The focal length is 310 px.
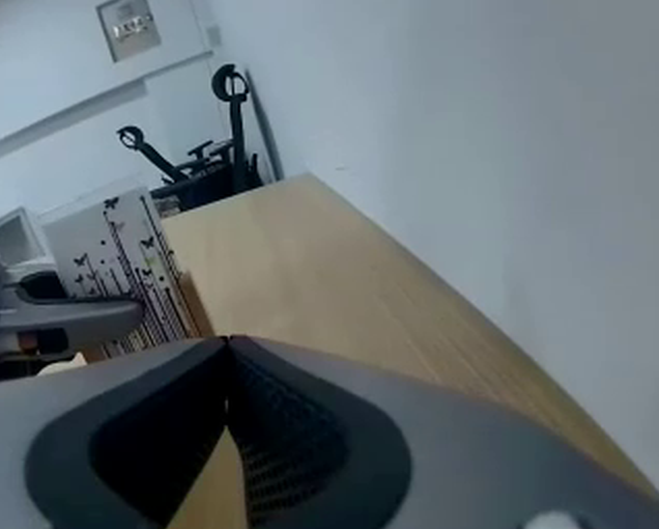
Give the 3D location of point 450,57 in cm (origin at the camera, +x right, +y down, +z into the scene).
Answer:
(9.2, -13.3, 18.8)

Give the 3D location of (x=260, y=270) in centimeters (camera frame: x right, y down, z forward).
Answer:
(-9.4, 1.0, 43.3)

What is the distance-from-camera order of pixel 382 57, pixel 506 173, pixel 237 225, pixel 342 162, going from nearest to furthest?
pixel 506 173 → pixel 382 57 → pixel 342 162 → pixel 237 225

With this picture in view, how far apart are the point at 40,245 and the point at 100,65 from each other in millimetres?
1995

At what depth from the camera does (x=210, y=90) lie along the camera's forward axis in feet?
7.073

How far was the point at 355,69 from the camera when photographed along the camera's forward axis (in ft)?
1.057

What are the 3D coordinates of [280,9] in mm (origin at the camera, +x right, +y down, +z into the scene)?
(-62, -457, 447)

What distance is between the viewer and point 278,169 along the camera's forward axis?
1436mm

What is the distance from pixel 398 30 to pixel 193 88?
2526 millimetres

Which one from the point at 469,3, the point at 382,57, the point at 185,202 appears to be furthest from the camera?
the point at 185,202

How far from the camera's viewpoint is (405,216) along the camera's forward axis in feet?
1.232

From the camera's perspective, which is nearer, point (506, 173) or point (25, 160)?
point (506, 173)

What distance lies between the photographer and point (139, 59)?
6.004 feet

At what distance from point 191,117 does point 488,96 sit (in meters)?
2.623

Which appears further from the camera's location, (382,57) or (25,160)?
(25,160)

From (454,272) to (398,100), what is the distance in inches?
6.74

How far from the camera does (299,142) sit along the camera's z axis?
79.0 centimetres

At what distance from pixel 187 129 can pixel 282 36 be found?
2.165 metres

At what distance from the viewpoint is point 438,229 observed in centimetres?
31.5

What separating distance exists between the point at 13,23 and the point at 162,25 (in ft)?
4.725

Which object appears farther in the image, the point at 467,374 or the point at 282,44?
the point at 282,44

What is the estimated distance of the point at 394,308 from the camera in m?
0.326

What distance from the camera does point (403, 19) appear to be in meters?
0.207
